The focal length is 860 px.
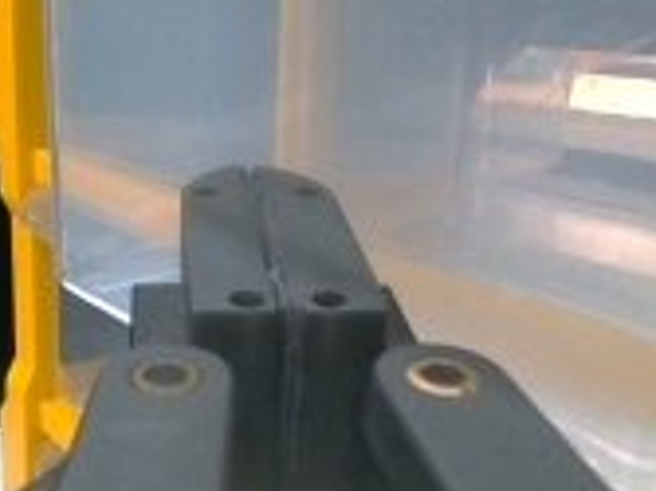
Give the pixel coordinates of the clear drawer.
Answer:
(524, 111)

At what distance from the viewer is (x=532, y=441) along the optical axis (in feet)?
0.220

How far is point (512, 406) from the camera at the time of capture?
7.2 centimetres

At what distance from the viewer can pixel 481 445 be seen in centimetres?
6.6

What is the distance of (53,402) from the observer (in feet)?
0.992

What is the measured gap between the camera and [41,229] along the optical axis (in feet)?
0.897

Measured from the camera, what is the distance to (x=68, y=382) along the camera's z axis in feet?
0.991

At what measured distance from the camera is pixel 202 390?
0.229 ft

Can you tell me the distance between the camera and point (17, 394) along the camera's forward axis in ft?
1.011

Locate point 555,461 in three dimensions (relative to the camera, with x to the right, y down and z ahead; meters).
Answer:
(0.015, 0.015, 0.065)
